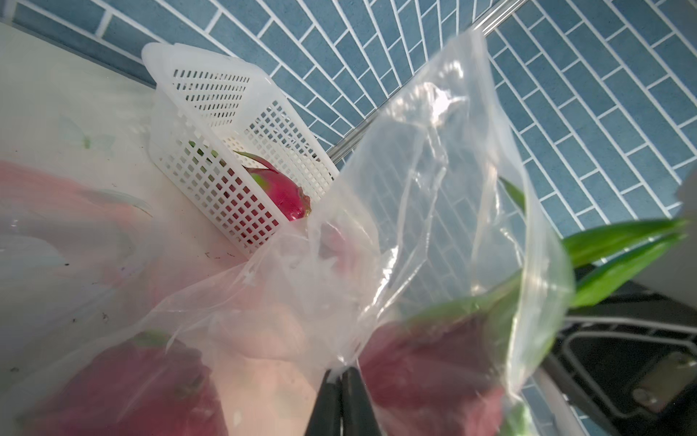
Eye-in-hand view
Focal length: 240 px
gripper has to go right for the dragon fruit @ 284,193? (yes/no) No
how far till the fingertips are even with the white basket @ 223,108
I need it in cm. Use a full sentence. Along where the gripper points, the separation between its tips and the white basket @ 223,108 is 35.0 centimeters.
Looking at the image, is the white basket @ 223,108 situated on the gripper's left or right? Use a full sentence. The side of the gripper that the white basket @ 223,108 is on is the left.
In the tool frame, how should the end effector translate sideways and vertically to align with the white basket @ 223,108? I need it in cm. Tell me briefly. Shift 17.8 centimeters to the left and 8.0 centimeters up.
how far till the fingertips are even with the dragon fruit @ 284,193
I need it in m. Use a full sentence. Moving straight along its axis, the tool tip reaches the level of the dragon fruit @ 284,193 after 0.217 meters.
